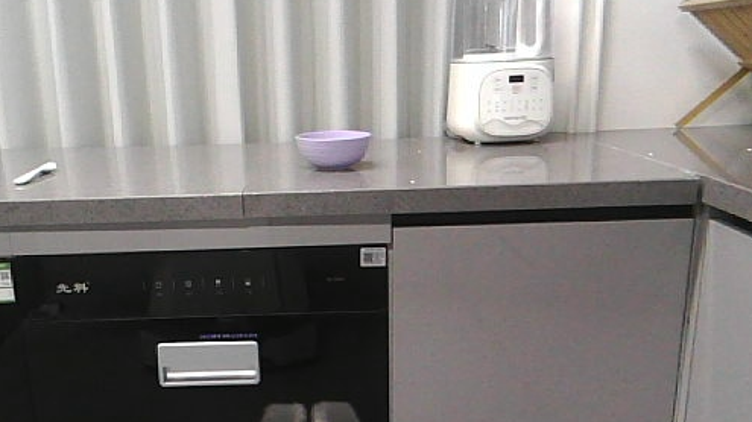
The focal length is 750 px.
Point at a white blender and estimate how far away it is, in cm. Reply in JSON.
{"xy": [502, 66], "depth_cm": 149.4}
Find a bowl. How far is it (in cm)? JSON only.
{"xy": [327, 149], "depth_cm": 127.4}
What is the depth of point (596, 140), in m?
1.556
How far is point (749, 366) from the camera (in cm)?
103.0
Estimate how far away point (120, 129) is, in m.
1.756
